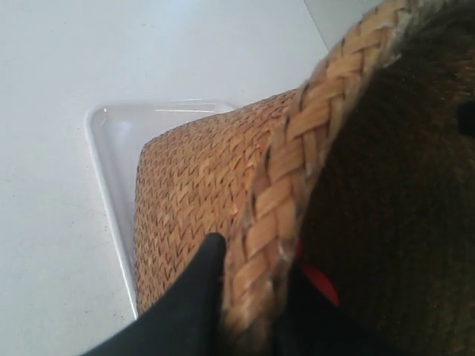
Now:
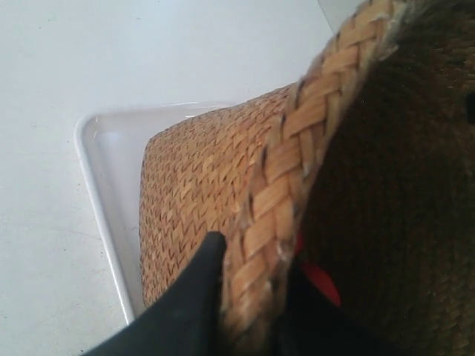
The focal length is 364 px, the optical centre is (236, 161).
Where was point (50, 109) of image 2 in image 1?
[63, 99]
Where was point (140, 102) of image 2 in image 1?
[144, 97]
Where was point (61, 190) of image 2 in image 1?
[71, 170]
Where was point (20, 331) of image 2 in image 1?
[31, 290]
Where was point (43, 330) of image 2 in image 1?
[52, 291]
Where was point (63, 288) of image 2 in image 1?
[71, 255]
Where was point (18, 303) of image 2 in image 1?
[30, 266]
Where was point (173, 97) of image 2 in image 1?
[174, 94]
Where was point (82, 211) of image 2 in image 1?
[89, 190]
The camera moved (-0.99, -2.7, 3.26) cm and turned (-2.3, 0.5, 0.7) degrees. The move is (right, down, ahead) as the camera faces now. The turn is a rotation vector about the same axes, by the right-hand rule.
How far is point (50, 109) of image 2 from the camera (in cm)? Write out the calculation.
Match in image 1: (63, 99)
Lens distortion: small
Corrected for the turn = (63, 99) rotated by (2.3, -0.5, -0.7) degrees = (57, 86)
Disparity in y = 86 - 109 = -23 px
Pixels from centre = 86 - 161 = -75 px
Depth = (focal length * move down - pixels from centre * move ahead) / disparity = (364 * (-2.7) - (-75) * 3.26) / (-23) = (-982.8 - (-244.5)) / (-23) = -738.3 / (-23) = 32.1 cm
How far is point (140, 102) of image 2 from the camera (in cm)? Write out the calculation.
Match in image 1: (144, 97)
Lens distortion: small
Corrected for the turn = (144, 97) rotated by (2.3, -0.5, -0.7) degrees = (139, 83)
Disparity in y = 83 - 102 = -19 px
Pixels from centre = 83 - 161 = -78 px
Depth = (focal length * move down - pixels from centre * move ahead) / disparity = (364 * (-2.7) - (-78) * 3.26) / (-19) = (-982.8 - (-254.28)) / (-19) = -728.52 / (-19) = 38.3 cm
